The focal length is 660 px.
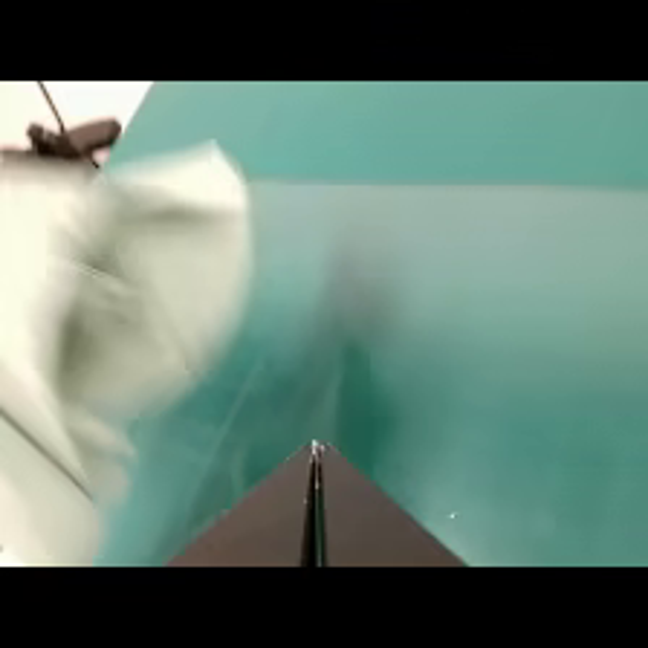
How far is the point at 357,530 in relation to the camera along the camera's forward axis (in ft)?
0.386

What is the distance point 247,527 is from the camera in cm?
11.9

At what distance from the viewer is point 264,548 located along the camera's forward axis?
0.111 m

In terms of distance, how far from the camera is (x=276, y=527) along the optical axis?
11.9 centimetres
